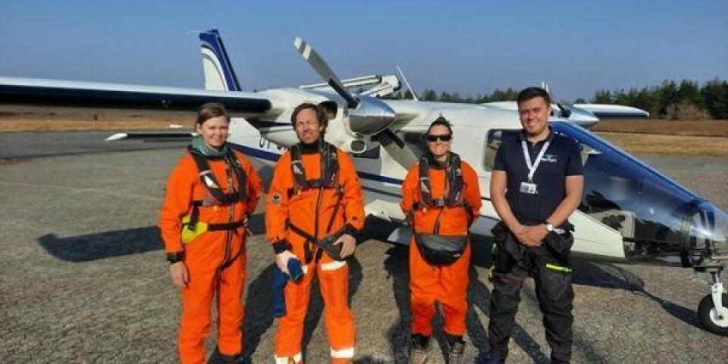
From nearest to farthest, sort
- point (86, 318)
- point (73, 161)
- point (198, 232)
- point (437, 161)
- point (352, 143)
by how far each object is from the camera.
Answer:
1. point (198, 232)
2. point (437, 161)
3. point (86, 318)
4. point (352, 143)
5. point (73, 161)

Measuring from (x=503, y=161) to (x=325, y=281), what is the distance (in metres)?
1.51

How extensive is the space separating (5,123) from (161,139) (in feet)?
180

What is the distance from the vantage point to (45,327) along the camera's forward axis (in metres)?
4.39

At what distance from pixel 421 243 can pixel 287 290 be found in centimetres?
105

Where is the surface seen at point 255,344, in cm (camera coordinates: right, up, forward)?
(-91, -136, 409)

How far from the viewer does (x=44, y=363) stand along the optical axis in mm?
3730

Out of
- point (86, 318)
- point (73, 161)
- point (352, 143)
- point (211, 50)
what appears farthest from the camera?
point (73, 161)

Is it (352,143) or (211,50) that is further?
(211,50)

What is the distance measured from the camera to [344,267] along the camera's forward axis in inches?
138

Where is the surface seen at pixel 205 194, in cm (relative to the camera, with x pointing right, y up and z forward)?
(-105, -8, 323)

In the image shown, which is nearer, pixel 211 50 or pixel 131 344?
pixel 131 344

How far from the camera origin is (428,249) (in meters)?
3.63

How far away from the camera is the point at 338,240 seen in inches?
135

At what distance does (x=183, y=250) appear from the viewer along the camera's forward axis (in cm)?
315

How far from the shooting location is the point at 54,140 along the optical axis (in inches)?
1255

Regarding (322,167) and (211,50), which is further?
(211,50)

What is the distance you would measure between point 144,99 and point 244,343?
334 centimetres

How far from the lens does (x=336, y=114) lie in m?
5.90

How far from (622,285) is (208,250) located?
4717 millimetres

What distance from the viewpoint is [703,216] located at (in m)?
4.18

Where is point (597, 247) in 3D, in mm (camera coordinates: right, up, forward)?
(2229, -625, 4660)

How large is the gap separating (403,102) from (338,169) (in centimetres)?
308
